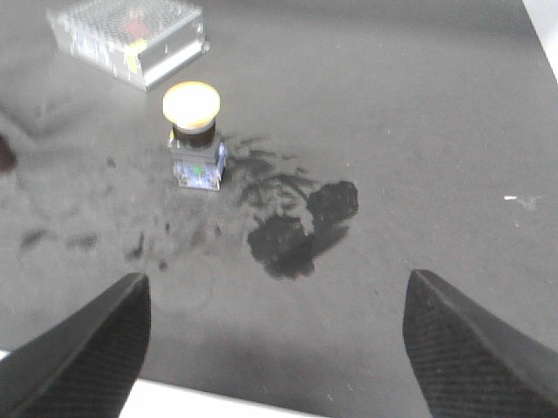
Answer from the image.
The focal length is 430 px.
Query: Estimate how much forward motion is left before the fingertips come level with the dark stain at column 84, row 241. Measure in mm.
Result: Depth-wise, along the approach, the dark stain at column 84, row 241 lies in front of the fingers by 175 mm.
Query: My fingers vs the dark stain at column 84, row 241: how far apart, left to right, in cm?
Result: The lateral move that lines the hand up with the dark stain at column 84, row 241 is 14 cm left.
